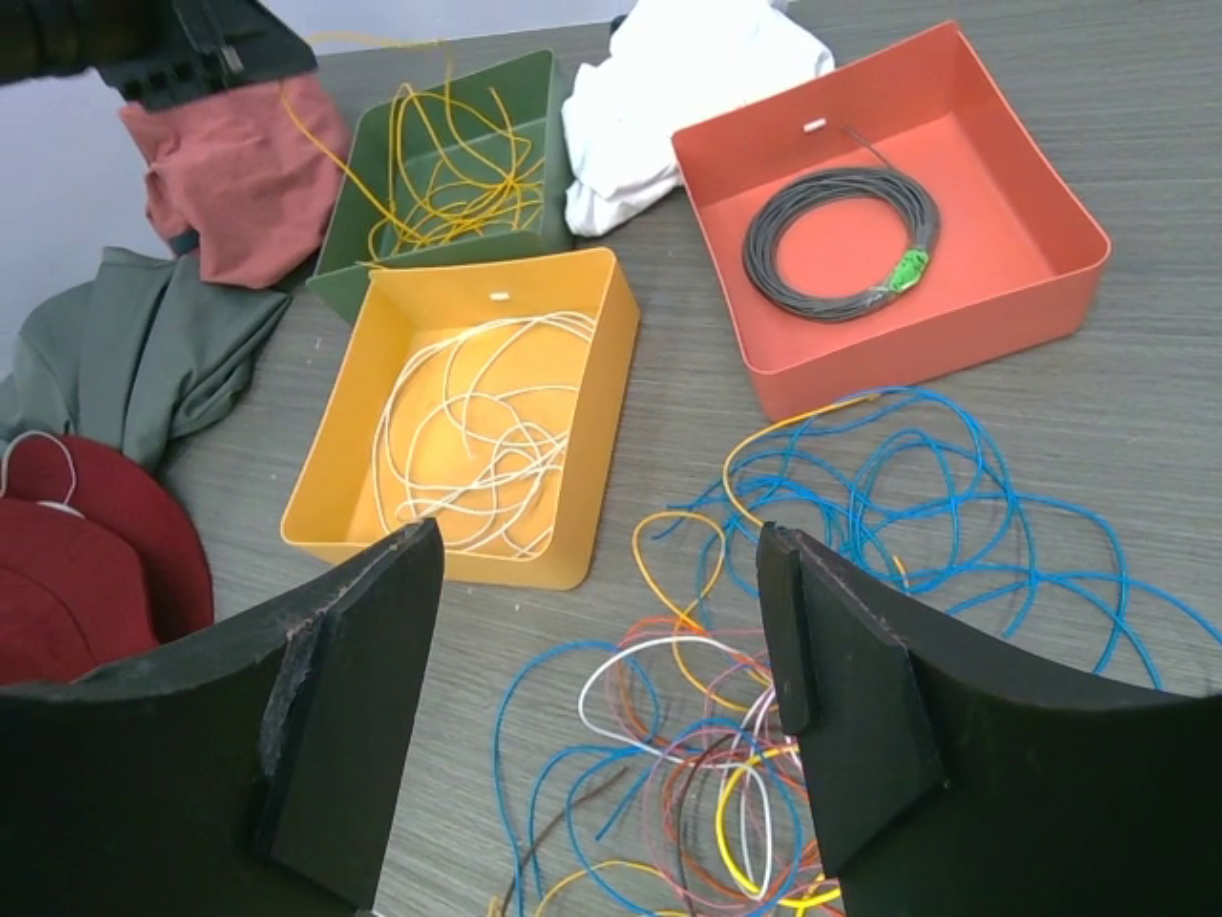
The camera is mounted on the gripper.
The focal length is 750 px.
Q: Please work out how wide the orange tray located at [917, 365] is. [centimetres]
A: Roughly 19.4 centimetres.
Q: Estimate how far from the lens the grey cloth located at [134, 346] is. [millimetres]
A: The camera is 578 millimetres from the grey cloth located at [134, 346].
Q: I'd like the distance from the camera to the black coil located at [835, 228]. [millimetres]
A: The depth is 482 millimetres.
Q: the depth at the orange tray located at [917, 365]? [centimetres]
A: Estimated at 39.7 centimetres.
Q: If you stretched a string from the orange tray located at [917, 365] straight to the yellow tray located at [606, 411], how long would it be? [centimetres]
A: About 17.5 centimetres, straight-line.
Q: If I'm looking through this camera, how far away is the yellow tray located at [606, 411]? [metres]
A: The camera is 0.447 metres from the yellow tray located at [606, 411].
